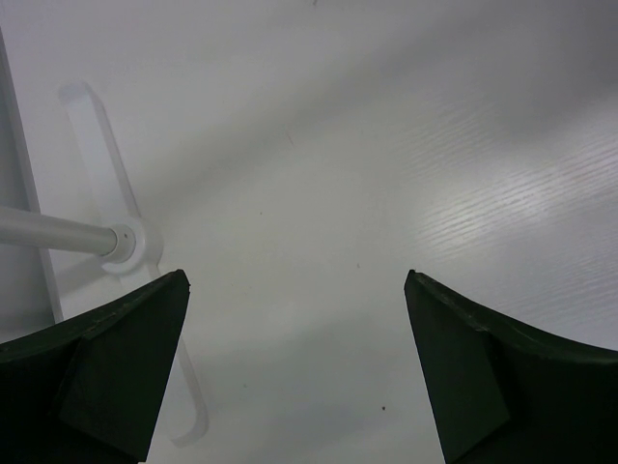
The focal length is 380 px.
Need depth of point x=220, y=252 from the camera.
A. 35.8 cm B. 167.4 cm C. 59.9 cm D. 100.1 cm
A.

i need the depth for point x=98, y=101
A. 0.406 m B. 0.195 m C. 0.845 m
A.

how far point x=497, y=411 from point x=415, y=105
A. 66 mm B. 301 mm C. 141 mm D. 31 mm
B.

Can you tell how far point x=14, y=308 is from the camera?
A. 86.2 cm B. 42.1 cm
B.

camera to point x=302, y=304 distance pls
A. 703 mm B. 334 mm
B.

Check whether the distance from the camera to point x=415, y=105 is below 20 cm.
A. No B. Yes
A.

